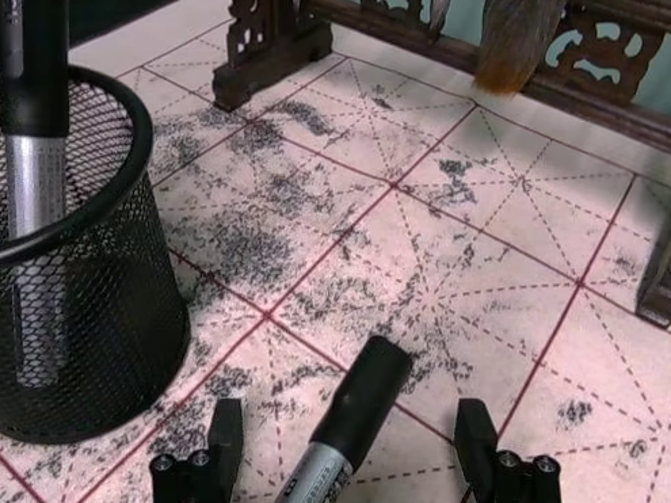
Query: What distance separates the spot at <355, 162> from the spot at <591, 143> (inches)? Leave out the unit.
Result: 5.7
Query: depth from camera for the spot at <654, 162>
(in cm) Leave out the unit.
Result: 31.2
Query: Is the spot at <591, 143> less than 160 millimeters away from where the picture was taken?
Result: No
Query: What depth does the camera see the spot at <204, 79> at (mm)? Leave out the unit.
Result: 350
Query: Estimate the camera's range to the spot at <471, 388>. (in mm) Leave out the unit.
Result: 209
